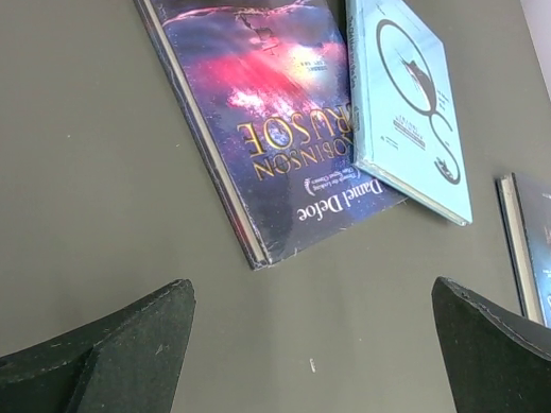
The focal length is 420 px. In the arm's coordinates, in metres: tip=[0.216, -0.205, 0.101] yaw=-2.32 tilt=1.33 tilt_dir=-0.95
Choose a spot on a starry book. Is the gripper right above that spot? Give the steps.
Starry book: pixel (550, 265)
Going straight down, the gripper lands at: (205, 322)
Gap right in the picture ≈ 0.382 m
Gap up in the picture ≈ 0.100 m
Picture right, in the arm's axes = (cos(yaw), sin(yaw)) = (cos(-2.32), sin(-2.32)) = (-0.681, -0.732)
Picture up, in the arm's axes = (-sin(yaw), cos(yaw)) = (0.732, -0.681)
Move = gap right × picture right + gap up × picture up = 0.382 × (-0.681, -0.732) + 0.100 × (0.732, -0.681) = (-0.187, -0.348) m
New position = tip + move = (0.216, -0.205) + (-0.187, -0.348) = (0.029, -0.553) m
Length of the move = √((-0.187)² + (-0.348)²) = 0.395 m
Lined up (within 0.02 m)? 0.395 ≥ 0.02, so no
